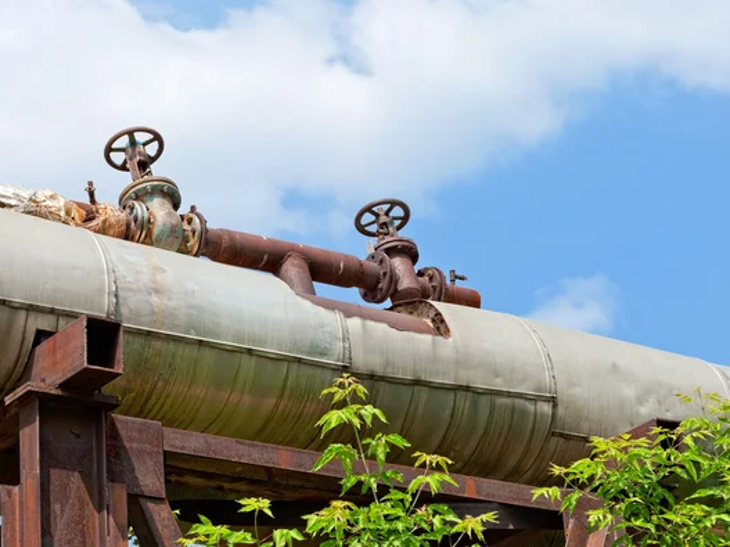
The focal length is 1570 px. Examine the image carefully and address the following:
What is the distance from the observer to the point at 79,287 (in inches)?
354

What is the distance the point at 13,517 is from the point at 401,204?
5.77 meters

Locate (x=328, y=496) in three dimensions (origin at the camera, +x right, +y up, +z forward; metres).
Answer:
(-0.24, -1.50, 10.56)

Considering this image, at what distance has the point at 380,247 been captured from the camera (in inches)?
504

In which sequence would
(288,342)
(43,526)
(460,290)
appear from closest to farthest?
1. (43,526)
2. (288,342)
3. (460,290)

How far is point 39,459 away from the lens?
323 inches

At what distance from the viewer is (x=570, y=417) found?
10.8 m

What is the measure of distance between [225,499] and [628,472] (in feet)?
10.4

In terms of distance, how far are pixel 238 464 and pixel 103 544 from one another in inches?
45.1

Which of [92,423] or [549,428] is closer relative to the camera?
[92,423]

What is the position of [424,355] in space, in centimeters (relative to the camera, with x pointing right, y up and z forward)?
(39, -53, 1027)

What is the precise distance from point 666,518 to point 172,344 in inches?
125

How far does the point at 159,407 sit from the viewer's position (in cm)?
930

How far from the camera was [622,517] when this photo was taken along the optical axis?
9.98m

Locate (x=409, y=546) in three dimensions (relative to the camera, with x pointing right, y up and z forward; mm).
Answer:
(229, -1407, 8117)

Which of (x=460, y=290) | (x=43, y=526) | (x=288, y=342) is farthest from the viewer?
(x=460, y=290)

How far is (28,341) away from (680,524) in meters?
4.02

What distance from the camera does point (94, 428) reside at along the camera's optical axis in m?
8.46

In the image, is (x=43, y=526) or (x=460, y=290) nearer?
(x=43, y=526)

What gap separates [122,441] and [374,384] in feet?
6.53

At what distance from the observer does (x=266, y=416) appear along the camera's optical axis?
968 centimetres

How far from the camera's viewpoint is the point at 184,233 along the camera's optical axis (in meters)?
11.5

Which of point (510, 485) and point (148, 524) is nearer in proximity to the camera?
point (148, 524)
